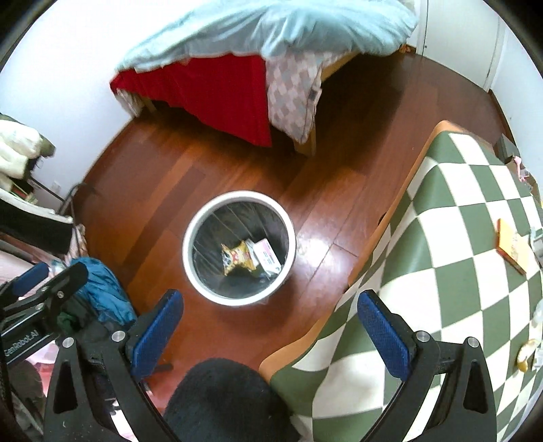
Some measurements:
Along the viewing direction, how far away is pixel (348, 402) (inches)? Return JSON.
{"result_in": 6.0}

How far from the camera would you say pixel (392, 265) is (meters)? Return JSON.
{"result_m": 0.222}

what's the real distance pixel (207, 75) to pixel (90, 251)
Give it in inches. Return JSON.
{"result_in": 43.8}

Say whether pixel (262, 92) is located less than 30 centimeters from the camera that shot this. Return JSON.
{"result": false}

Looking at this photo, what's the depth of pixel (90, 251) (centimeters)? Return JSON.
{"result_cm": 89.4}

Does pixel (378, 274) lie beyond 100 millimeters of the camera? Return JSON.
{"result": true}

